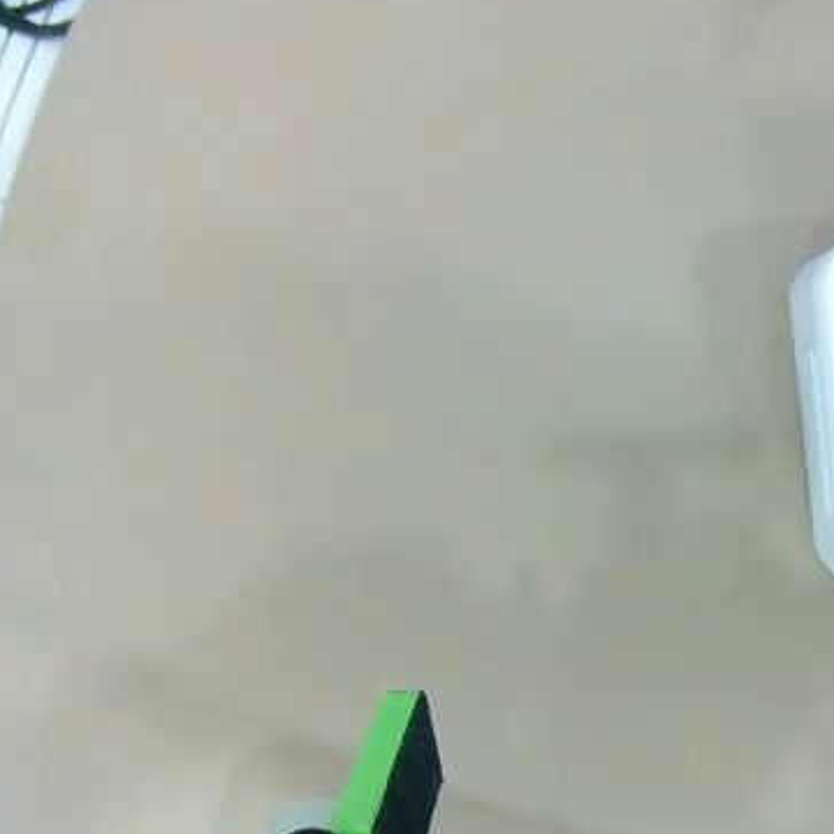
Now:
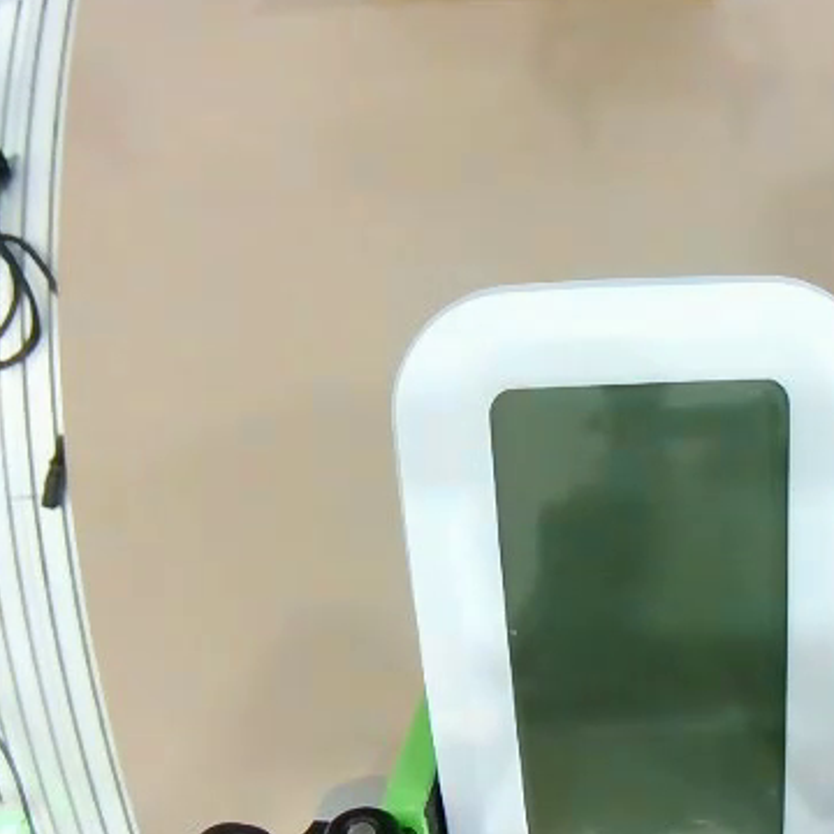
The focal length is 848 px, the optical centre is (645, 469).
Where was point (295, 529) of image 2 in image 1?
[262, 372]
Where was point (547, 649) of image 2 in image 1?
moved
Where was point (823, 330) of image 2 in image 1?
moved
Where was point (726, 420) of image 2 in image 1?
moved
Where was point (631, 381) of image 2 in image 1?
moved
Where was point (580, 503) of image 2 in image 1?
moved
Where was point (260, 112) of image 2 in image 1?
out of view
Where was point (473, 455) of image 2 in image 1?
moved
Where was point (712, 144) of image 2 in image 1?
out of view
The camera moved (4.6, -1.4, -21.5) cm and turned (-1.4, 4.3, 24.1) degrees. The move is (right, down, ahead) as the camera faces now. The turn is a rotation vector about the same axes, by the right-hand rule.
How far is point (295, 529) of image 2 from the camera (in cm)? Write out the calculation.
In image 1: (262, 372)
Lens distortion: too large to triangulate
Depth by eye ≈ 52.3 cm
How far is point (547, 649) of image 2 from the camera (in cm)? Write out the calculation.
In image 1: it moved, so can't triangulate
Depth by eye ≈ 10.8 cm
